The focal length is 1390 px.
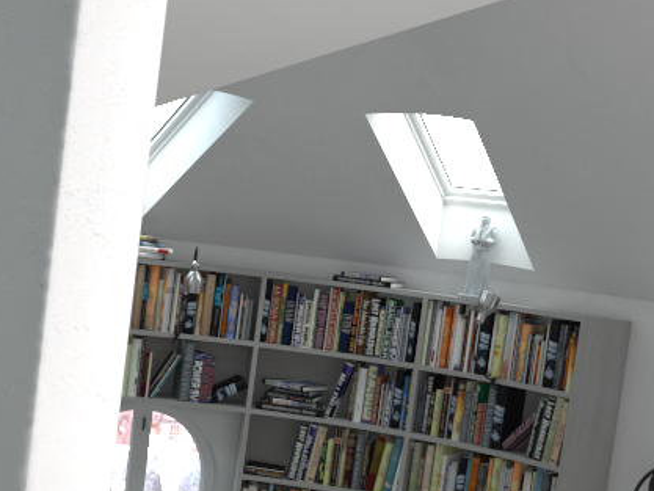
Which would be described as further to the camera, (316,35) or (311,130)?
(311,130)

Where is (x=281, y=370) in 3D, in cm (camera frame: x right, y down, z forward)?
(-27, 73, 813)

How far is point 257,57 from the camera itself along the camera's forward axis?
3.89 meters

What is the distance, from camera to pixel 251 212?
780 cm

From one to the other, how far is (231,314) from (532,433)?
1.77 m

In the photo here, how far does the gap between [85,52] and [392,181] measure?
516 cm

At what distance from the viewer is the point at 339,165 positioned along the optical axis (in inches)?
290

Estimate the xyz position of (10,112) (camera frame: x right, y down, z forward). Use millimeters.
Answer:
(-505, -213, 2201)

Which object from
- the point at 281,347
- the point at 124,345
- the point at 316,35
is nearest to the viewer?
the point at 124,345

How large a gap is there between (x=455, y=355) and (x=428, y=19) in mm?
3996

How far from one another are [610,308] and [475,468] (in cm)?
111

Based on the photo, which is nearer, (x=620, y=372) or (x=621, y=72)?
(x=621, y=72)

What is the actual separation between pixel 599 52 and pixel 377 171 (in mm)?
1932

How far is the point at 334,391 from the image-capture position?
25.7ft

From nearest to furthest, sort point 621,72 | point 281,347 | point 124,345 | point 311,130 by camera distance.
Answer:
point 124,345
point 621,72
point 311,130
point 281,347

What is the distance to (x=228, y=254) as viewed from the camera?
8104mm

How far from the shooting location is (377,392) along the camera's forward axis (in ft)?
25.7

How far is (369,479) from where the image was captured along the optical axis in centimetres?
779

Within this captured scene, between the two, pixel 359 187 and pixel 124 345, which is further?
pixel 359 187

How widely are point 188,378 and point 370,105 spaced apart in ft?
6.31

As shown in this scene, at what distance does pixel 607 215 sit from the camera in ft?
22.1

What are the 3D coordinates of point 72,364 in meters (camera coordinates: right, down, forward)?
(-0.43, 0.20, 2.30)

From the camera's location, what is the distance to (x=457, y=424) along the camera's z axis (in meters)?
7.61
